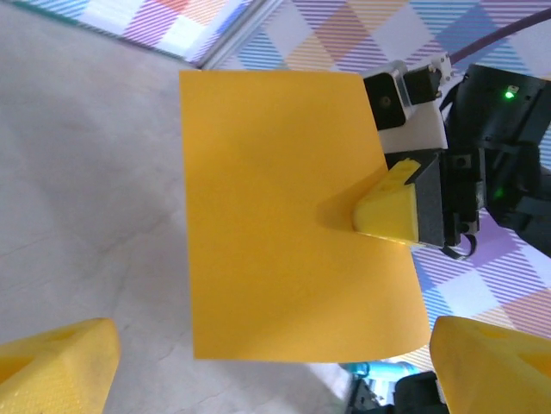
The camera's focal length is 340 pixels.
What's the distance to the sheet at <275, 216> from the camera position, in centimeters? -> Approximately 19.1 cm.
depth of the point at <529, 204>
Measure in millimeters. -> Close to 272 mm.
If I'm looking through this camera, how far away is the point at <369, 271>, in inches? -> About 7.8 in from the camera.
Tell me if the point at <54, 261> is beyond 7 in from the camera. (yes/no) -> yes
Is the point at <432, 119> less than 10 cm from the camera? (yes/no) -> no
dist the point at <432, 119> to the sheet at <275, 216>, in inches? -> About 5.3 in apart.
